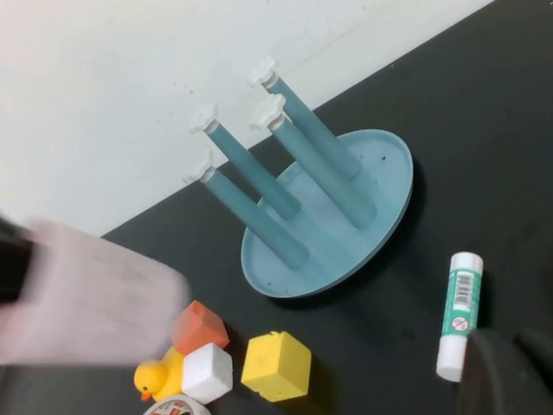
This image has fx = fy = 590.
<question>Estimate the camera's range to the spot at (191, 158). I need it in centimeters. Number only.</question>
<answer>72.0</answer>
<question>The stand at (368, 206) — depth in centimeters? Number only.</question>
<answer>45.1</answer>
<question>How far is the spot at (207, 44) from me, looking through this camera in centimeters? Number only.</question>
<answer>59.9</answer>
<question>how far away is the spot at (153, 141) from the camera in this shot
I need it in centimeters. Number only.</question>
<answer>70.8</answer>
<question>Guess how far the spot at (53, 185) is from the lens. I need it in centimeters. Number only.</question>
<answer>78.8</answer>
